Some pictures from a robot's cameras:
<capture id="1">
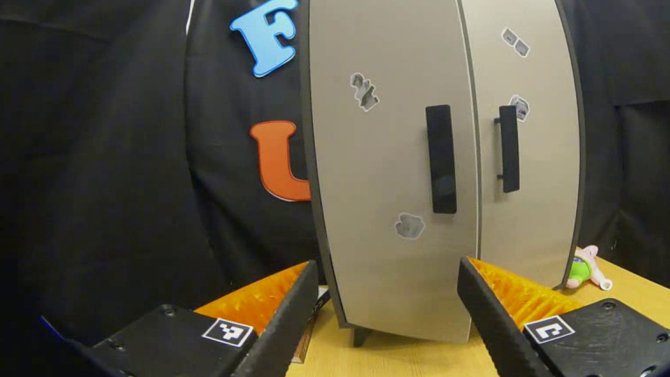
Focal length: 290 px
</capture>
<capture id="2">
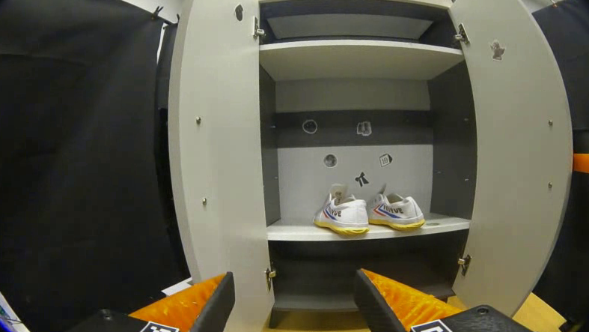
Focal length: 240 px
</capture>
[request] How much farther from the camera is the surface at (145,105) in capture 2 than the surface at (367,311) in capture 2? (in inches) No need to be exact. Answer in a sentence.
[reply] I'd say 27 in.
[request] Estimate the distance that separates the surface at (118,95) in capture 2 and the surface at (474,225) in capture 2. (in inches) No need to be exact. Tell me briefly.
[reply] 46 in or so.
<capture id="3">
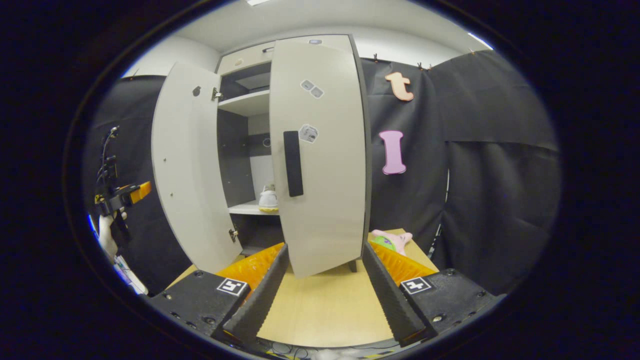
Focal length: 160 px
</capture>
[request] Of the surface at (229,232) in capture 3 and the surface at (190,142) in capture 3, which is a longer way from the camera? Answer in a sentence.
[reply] My answer is the surface at (229,232) in capture 3.
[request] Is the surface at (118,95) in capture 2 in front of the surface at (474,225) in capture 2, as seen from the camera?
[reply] no
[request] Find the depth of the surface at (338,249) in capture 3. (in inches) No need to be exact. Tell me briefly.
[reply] Looks like 18 in.
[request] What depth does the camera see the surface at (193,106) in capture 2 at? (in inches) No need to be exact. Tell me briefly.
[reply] Maybe 9 in.
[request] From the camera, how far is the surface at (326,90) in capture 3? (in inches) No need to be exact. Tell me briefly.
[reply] Close to 13 in.
